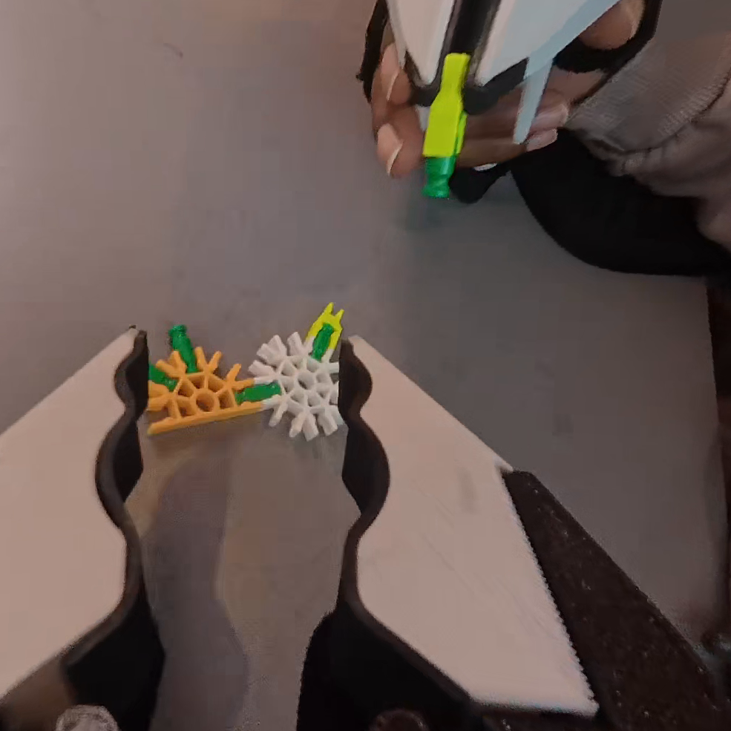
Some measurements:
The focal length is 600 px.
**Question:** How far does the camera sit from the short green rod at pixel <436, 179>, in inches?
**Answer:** About 5.8 in.

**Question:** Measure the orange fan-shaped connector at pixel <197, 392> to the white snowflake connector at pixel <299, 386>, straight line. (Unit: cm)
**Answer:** The distance is about 3.8 cm.

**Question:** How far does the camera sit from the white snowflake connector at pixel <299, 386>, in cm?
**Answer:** Estimated at 20.2 cm.

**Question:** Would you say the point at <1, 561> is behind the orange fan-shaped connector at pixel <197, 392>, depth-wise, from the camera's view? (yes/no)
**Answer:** No.

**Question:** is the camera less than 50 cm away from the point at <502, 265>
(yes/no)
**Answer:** Yes.

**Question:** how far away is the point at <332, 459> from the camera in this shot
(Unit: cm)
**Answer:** I'd say 20.2 cm.

